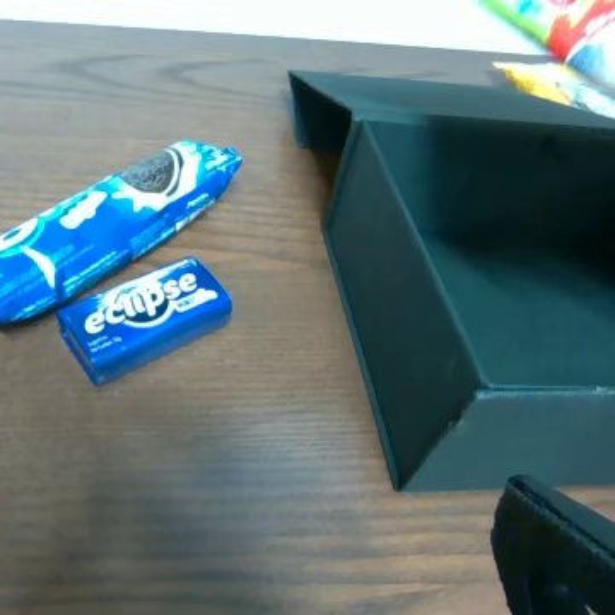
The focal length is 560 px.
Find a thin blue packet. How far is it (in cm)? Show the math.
Location: (93, 233)
Opposite edges: (73, 197), (113, 270)
Size in the image = sqrt((113 - 73)^2 + (270 - 197)^2) = 83 px
True size: about 4.2 cm
Depth = focal length * true size / size in the image = 560 * 4.2 / 83 = 28.3 cm
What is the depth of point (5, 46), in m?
0.483
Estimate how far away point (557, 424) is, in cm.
20.2
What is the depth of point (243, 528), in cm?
22.3
